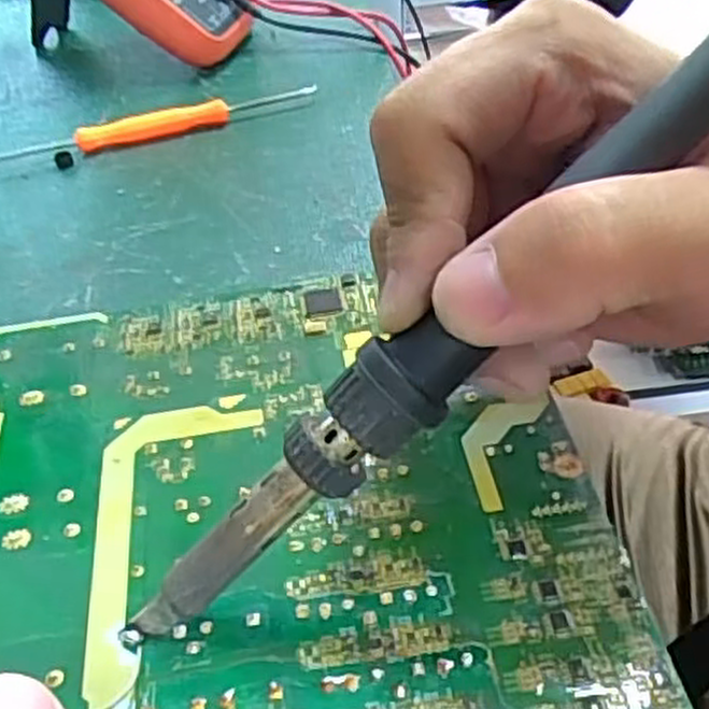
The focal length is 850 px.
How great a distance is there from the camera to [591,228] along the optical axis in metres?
0.147

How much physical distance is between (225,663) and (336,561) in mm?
36

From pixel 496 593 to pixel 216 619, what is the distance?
0.217 ft

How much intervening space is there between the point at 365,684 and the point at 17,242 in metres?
0.285

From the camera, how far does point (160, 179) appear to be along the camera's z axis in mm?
417

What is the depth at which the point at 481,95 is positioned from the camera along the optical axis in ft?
0.546

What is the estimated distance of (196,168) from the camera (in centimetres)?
42.6

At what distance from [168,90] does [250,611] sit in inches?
14.41

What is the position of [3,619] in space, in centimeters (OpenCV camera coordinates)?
(-8.5, 6.4, 20.4)

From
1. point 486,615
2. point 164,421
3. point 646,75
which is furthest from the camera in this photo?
point 164,421

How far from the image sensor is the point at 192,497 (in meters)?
0.227

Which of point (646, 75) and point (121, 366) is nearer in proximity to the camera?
point (646, 75)

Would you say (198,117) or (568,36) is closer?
(568,36)

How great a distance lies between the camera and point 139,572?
211mm

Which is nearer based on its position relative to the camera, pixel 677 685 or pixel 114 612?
pixel 677 685

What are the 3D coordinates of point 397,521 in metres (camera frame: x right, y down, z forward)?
(0.011, 0.043, 0.216)

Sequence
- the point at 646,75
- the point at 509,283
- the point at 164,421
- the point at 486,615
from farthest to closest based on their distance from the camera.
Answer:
the point at 164,421 → the point at 486,615 → the point at 646,75 → the point at 509,283

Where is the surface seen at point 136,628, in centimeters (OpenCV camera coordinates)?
(-5.1, 6.4, 19.5)

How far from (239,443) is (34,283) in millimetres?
171

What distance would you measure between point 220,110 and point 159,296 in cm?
14.5

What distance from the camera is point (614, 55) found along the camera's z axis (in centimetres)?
17.4

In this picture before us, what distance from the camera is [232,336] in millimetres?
277

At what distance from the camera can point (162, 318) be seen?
285 millimetres
